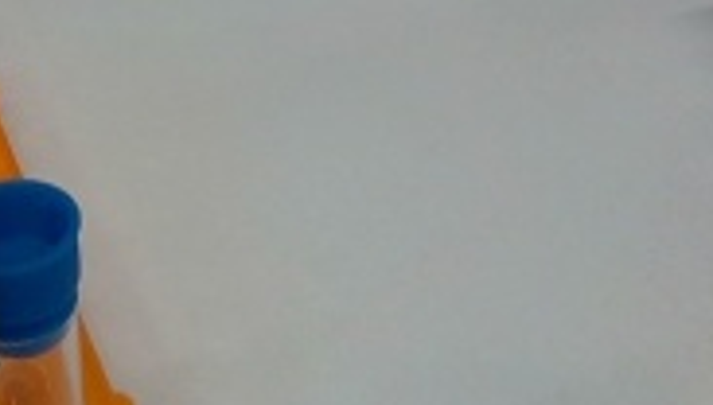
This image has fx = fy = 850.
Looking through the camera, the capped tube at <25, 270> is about 0.098 meters away.
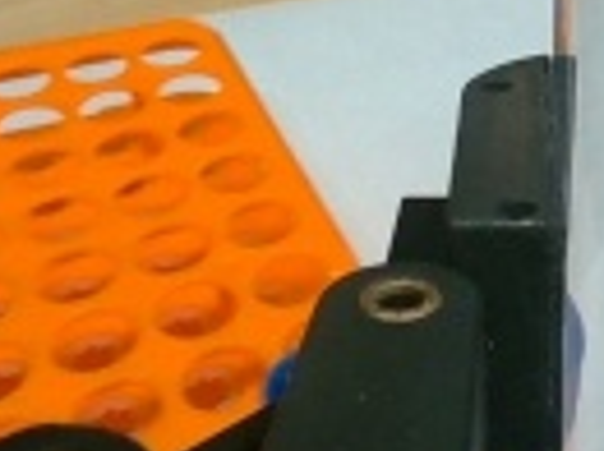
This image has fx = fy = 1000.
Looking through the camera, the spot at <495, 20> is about 0.432 meters away.
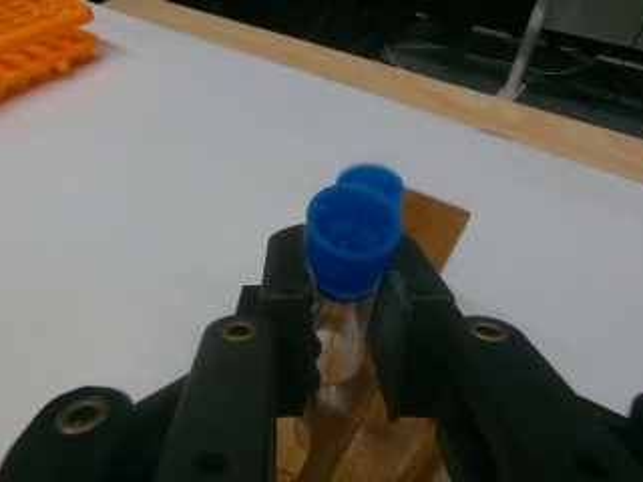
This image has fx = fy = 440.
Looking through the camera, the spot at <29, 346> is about 0.208 meters away.
